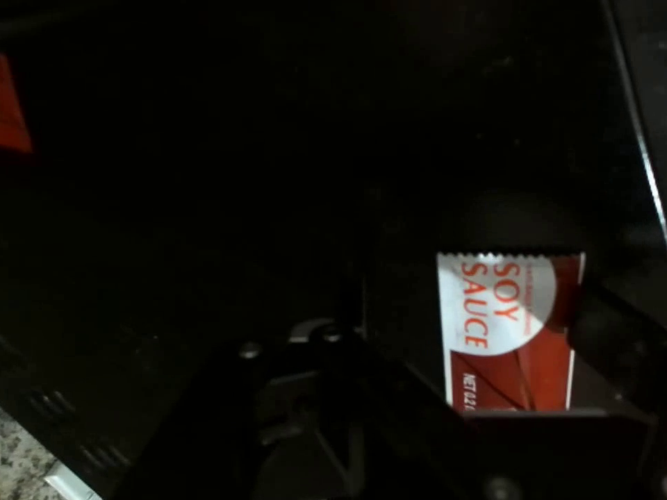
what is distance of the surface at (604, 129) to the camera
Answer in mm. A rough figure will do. Roughly 126 millimetres.
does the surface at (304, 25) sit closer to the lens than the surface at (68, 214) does yes
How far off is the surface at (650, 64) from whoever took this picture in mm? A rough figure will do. About 116 millimetres.
